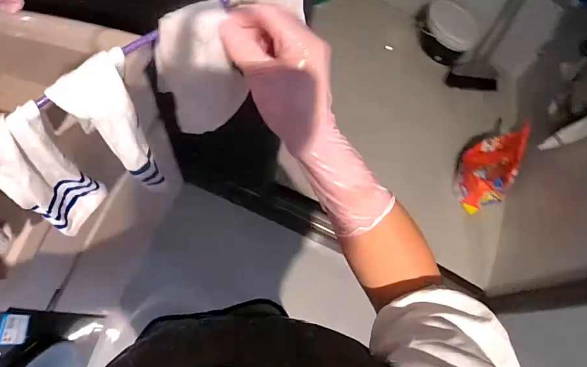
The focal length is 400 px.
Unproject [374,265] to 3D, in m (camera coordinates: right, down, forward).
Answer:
(0.074, 0.069, 0.344)

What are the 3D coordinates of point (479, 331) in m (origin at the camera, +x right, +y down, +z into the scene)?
(0.147, 0.100, 0.261)

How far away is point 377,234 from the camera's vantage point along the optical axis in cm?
33.6

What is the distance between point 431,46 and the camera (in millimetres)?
1885

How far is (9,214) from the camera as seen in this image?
20.99 inches

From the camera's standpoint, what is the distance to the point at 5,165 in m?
0.23

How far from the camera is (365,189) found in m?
0.32

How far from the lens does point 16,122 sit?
0.22m

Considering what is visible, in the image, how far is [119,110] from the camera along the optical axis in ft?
0.87

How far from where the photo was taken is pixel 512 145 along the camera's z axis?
1.33 m

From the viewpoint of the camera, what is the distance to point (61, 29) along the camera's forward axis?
759 millimetres
